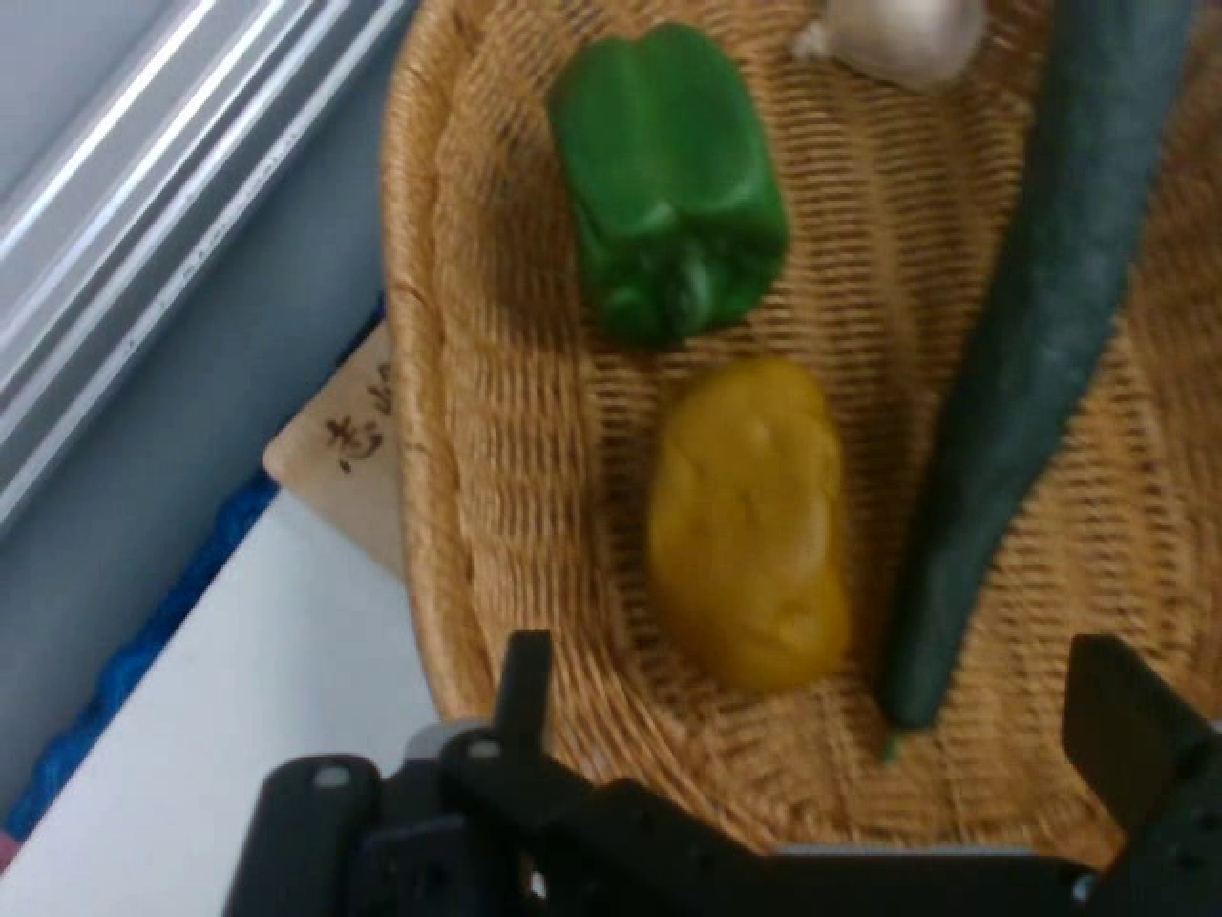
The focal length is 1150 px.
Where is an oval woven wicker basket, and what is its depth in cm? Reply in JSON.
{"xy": [527, 415], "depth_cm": 36.3}
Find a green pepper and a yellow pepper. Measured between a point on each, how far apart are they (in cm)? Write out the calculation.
Green pepper: pixel (659, 134), depth ≈ 33.1 cm
Yellow pepper: pixel (745, 497), depth ≈ 30.5 cm
Difference in the image plane ≈ 10.5 cm
Depth difference = 33.1 − 30.5 = 2.6 cm
Total distance = √(difference in the image plane² + depth difference²) = √(10.5² + 2.6²) = 10.8 cm
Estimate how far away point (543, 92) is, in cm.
40.0
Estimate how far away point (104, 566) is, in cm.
62.8
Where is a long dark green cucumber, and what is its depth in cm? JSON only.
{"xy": [1110, 86], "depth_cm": 30.8}
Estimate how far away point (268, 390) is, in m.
0.699
